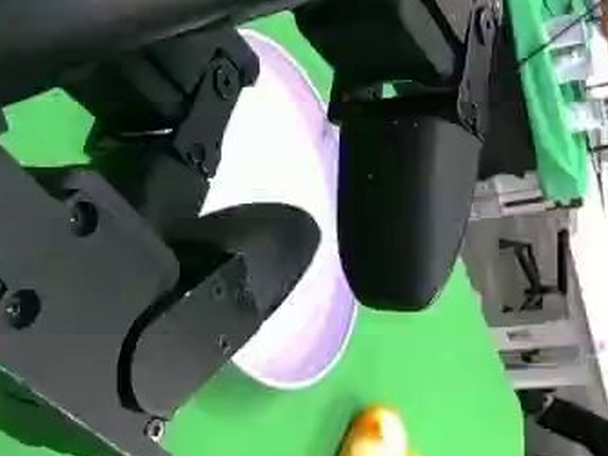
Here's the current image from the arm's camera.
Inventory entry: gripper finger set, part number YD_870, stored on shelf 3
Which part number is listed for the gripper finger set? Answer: The gripper finger set is listed as part number YD_870.
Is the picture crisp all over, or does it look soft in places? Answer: Soft and blurry in places
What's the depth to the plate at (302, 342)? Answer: 16.3in from the camera.
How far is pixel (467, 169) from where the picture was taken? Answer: 5.4in or so.
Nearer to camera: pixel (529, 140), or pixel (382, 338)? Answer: Pixel (382, 338), I think.
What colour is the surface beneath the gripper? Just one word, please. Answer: Green
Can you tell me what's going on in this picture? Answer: Black robotic gripper fingers are positioned over a pale, purple-tinted oval object on a green surface, with a blurry orange and yellow item nearby.
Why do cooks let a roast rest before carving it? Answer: So it keeps its juices
